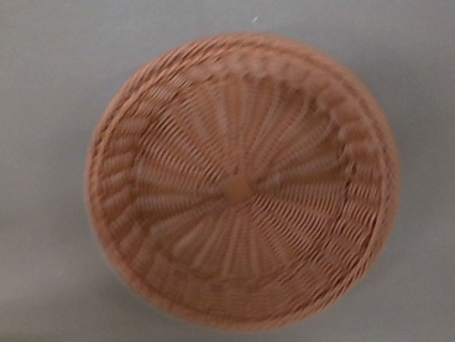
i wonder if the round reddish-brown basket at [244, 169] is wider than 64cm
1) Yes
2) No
2)
